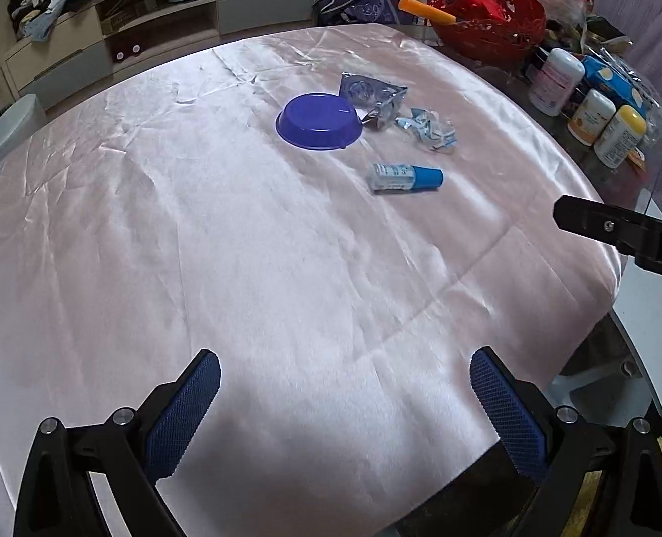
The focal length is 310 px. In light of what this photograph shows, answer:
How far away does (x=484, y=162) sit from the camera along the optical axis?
0.827 ft

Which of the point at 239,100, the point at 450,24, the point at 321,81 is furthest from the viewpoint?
the point at 450,24

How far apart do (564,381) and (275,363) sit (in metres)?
0.669

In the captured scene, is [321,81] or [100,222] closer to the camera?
[100,222]

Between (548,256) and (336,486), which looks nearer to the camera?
(336,486)

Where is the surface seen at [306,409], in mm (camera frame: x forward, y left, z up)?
(152, 14, -75)

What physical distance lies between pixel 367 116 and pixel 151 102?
0.240 m

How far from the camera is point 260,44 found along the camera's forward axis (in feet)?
1.110

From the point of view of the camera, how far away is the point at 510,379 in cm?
8.4

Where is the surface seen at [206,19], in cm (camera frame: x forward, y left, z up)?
(103.4, 62.2, 119.4)

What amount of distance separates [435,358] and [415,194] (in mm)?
124

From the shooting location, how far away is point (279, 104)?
26.8 centimetres

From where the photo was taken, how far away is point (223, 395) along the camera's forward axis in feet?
0.496

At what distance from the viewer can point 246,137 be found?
0.242 meters

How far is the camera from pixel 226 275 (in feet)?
0.603

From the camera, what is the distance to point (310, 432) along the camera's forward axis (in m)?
0.147

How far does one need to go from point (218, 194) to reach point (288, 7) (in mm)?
1420

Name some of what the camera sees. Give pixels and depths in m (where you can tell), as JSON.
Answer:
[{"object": "silver foil wrapper", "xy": [372, 92], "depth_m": 0.257}, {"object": "blue cap", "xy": [428, 178], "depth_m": 0.217}, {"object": "red basket", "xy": [492, 22], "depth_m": 0.289}, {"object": "pink satin tablecloth", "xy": [246, 253], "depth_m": 0.192}, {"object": "crumpled clear-and-blue wrapper", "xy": [430, 131]}, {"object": "blue upside-down bowl", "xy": [319, 121], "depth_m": 0.238}]
